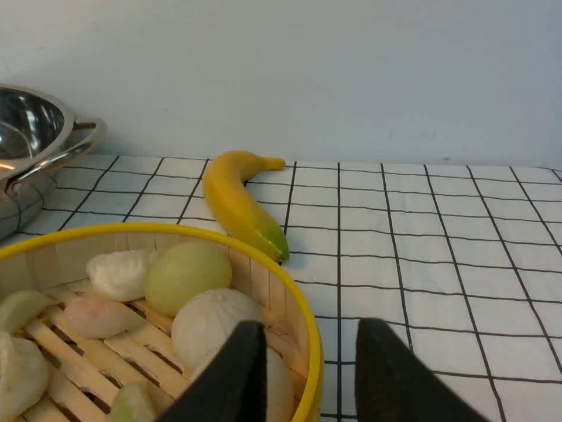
Question: Let me know the depth of the round yellow-rimmed bamboo steamer seen at <54, 257>. Report lengths in centimeters. Use a full sentence.
Answer: The photo places the round yellow-rimmed bamboo steamer seen at <54, 257> at a depth of 35.5 centimeters.

Question: What distance separates point <493, 21> from the camera (centimeters)? Use a full sentence.
Answer: The estimated depth of point <493, 21> from the camera is 50.2 centimeters.

